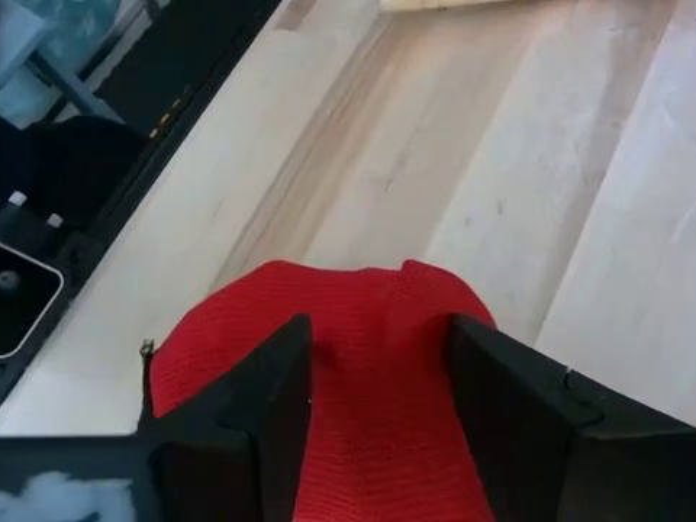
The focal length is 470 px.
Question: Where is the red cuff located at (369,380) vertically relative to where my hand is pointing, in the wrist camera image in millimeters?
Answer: down by 8 millimetres

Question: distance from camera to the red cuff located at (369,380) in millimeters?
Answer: roughly 107 millimetres

